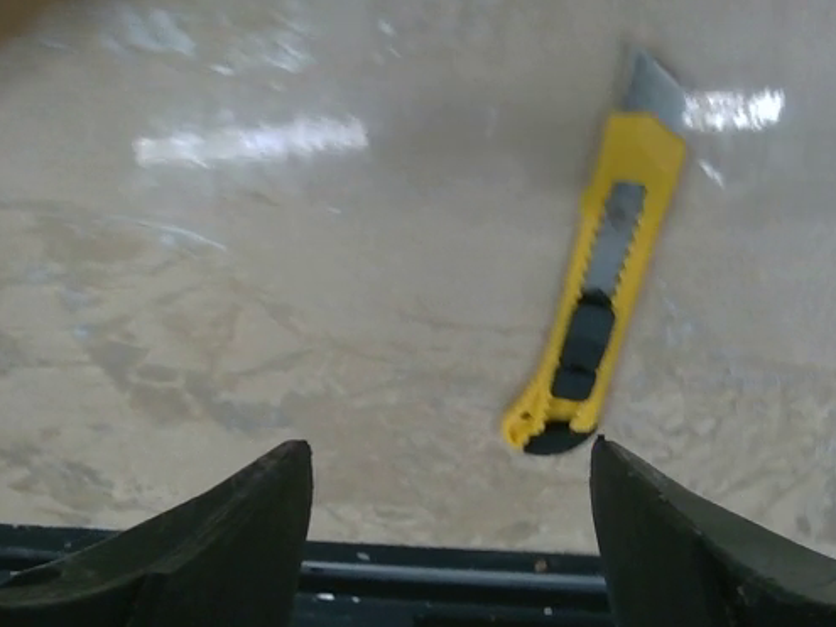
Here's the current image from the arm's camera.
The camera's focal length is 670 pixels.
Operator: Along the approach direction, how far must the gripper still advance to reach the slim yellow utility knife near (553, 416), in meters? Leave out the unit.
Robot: 0.060
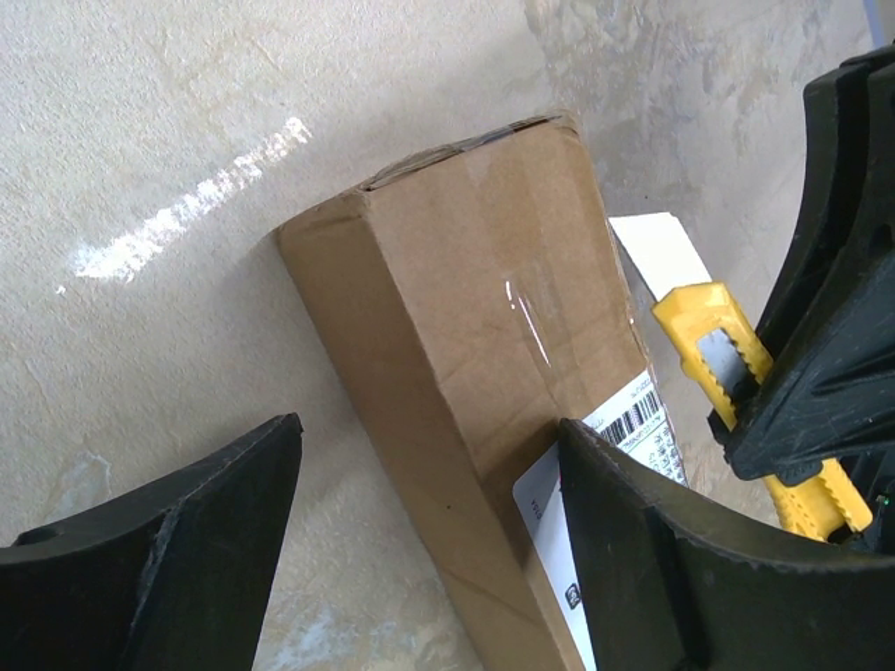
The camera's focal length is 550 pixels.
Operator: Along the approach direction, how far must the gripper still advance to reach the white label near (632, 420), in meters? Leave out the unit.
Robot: 0.011
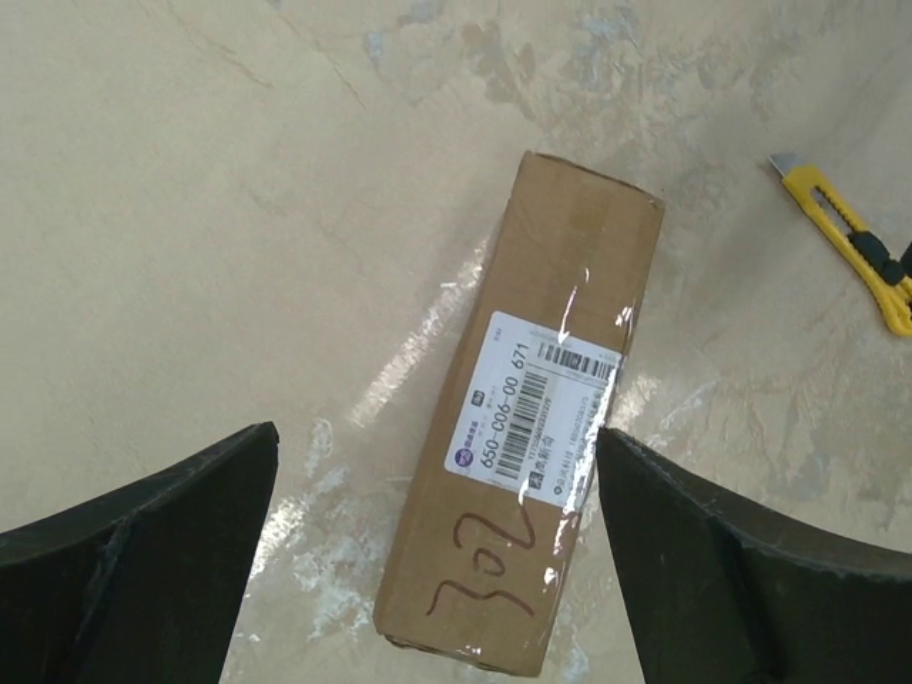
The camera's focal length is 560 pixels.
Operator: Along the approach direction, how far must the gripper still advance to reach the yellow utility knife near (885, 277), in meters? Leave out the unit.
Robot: 0.178
